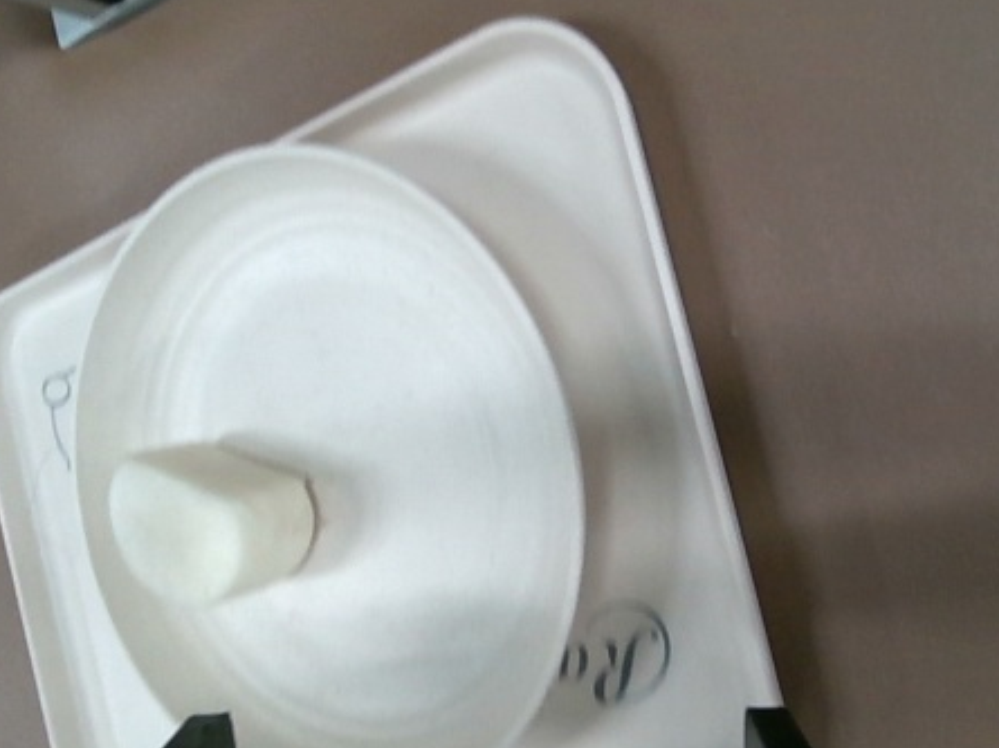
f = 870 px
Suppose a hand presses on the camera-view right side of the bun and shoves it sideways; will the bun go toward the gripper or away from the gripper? Away from the gripper.
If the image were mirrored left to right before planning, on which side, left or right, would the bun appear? Right.
